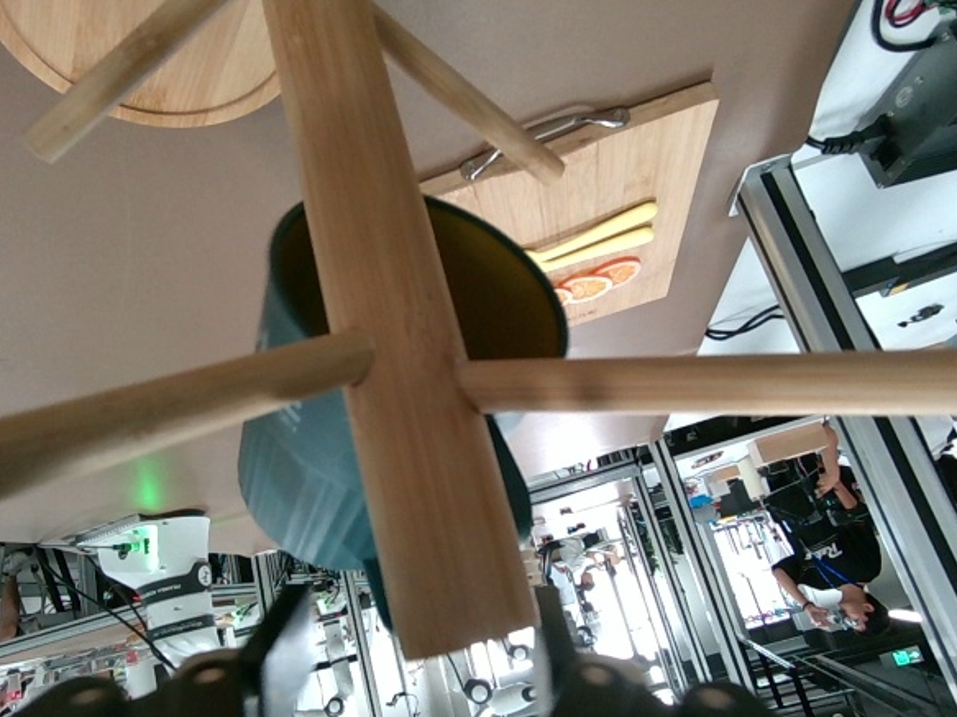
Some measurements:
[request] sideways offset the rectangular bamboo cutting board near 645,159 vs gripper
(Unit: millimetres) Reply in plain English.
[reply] I'd say 148mm to the right.
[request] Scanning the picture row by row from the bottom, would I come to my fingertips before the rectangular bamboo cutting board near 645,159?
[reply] Yes.
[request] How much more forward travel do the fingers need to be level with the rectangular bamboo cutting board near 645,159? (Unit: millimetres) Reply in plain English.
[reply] 326mm.
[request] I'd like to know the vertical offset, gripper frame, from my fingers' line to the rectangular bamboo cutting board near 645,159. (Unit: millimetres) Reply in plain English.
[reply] 213mm up relative to the gripper axis.
